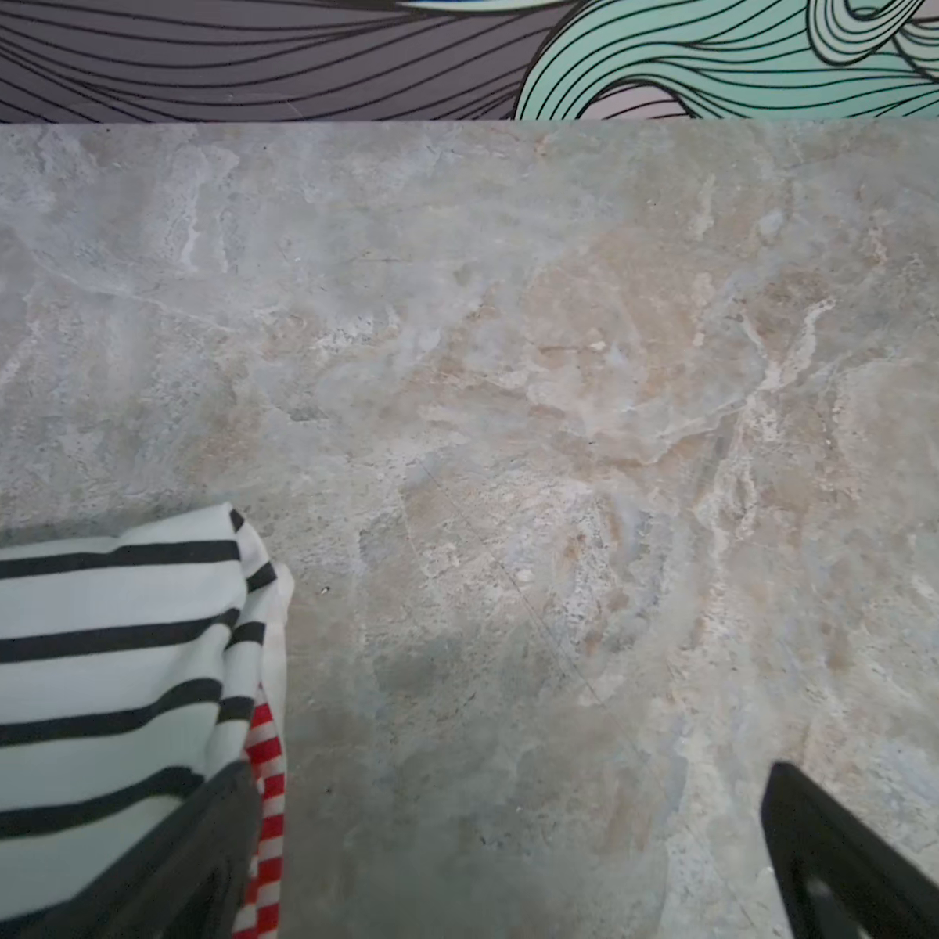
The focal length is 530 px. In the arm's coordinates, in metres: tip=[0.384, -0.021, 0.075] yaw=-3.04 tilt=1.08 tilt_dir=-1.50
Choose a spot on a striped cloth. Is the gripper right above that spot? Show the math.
Striped cloth: pixel (12, 699)
Spot straight below the gripper: (490, 820)
Error right in the image ~ -0.115 m
Error up in the image ~ 0.021 m
Image right, in the arm's axes = (cos(yaw), sin(yaw)) = (cos(-3.04), sin(-3.04)) = (-0.995, -0.101)
Image up, in the arm's axes = (-sin(yaw), cos(yaw)) = (0.101, -0.995)
Move = error right * image right + error up * image up = -0.115 * (-0.995, -0.101) + 0.021 * (0.101, -0.995) = (0.117, -0.009) m
New position = tip + move = (0.384, -0.021) + (0.117, -0.009) = (0.501, -0.030) m
Length of the move = sqrt(0.117**2 + (-0.009)**2) = 0.117 m
Lined up (within 0.02 m)? 0.117 >= 0.02, so no
